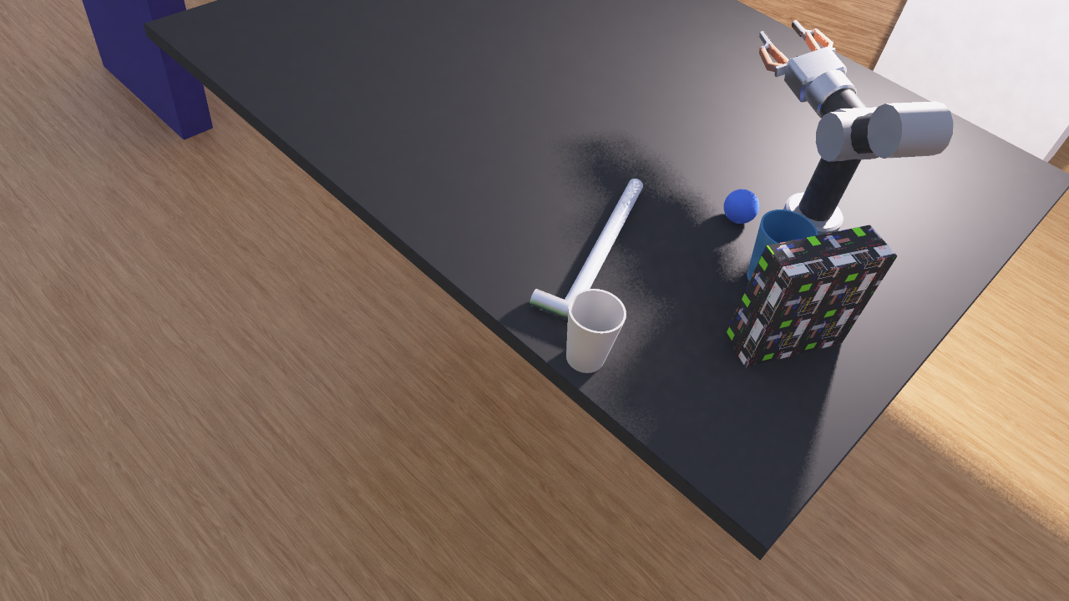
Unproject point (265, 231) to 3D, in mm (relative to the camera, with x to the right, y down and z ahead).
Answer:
(-811, -208, 2438)

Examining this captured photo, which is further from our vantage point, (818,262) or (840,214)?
(840,214)

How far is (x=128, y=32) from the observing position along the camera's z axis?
253.6 cm

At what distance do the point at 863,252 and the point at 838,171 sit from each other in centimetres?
23.7

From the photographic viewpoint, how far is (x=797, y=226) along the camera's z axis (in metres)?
1.215

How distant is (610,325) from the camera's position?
3.567ft

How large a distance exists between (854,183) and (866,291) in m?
0.425

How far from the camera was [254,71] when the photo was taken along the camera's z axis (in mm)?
1469

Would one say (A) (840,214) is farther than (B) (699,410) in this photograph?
Yes

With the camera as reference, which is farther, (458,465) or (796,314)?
(458,465)

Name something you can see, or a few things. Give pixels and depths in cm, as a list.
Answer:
- hammer [594, 258]: 121.2 cm
- cup [596, 317]: 109.6 cm

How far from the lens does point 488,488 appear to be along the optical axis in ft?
6.414

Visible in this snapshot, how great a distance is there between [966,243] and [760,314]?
53.7cm

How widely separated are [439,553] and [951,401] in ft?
4.935

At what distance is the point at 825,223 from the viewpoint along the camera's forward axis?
1.311 metres

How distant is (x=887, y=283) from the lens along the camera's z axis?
4.214ft

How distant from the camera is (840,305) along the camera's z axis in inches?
43.16

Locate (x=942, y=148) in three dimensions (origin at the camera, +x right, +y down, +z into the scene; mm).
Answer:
(549, -205, 1087)
